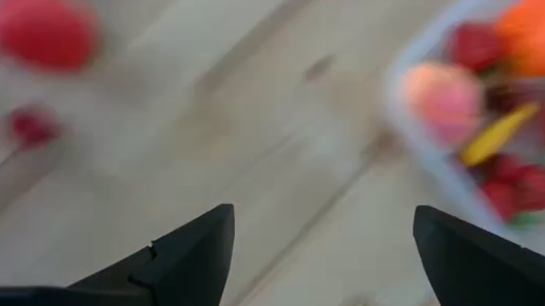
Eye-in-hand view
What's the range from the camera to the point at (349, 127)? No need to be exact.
Approx. 22 centimetres
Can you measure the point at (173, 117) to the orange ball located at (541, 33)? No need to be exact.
Approx. 23 centimetres
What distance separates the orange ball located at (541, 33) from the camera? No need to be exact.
Approx. 19 centimetres
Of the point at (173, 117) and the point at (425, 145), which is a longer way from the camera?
The point at (173, 117)
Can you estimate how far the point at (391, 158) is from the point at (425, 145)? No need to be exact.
Approx. 7 centimetres
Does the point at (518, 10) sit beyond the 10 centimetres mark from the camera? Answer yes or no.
Yes
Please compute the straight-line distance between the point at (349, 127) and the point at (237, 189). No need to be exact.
Approx. 9 centimetres
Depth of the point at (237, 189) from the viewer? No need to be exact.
Approx. 22 centimetres
